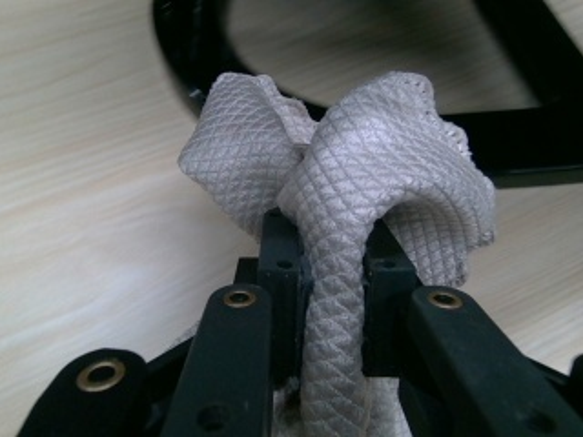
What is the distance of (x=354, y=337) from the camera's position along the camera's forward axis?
8.1 centimetres

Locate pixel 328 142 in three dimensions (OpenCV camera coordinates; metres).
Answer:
(0.008, -0.017, 0.088)

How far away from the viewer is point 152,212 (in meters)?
0.18

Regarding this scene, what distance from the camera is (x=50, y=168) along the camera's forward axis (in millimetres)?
191

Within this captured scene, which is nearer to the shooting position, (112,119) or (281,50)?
(112,119)

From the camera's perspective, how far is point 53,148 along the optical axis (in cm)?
19.7

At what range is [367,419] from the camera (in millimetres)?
84

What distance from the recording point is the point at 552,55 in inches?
9.31

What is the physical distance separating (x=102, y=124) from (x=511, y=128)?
21.1 centimetres

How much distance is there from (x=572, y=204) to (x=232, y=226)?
0.16 meters

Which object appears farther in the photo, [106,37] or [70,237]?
[106,37]

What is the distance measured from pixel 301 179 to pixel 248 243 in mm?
89

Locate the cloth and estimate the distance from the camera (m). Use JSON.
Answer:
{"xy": [354, 173], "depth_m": 0.085}

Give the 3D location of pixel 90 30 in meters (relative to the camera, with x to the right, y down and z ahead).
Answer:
(-0.126, -0.118, 0.243)

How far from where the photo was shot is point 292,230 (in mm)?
93

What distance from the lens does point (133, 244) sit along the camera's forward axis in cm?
17.2

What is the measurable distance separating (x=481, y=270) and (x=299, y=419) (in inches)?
4.66

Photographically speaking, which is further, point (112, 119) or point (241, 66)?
point (241, 66)
